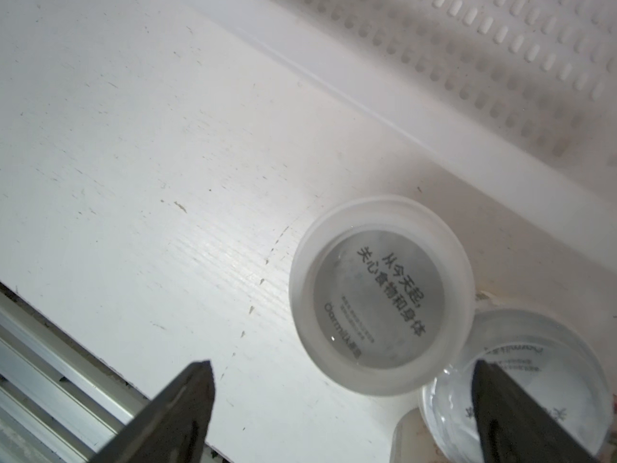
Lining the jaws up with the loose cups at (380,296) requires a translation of 17 mm to the right and 1 mm up.
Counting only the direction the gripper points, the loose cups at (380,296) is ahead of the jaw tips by 33 mm.
